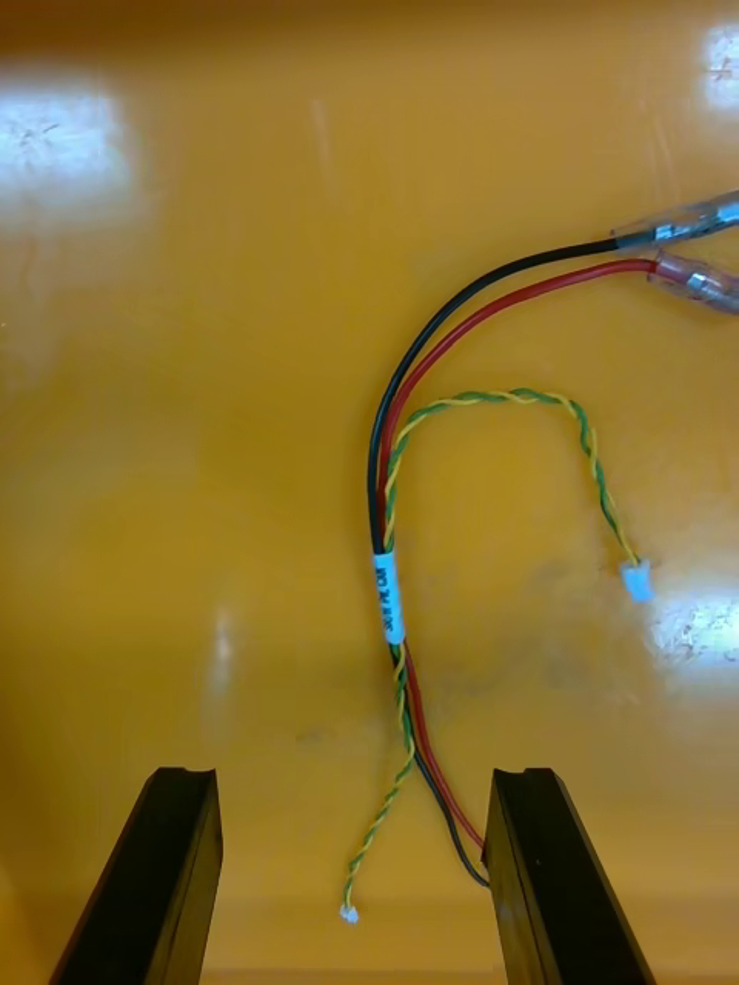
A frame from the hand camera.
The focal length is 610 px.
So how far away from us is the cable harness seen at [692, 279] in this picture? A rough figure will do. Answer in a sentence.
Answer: The camera is 11 centimetres from the cable harness seen at [692, 279].
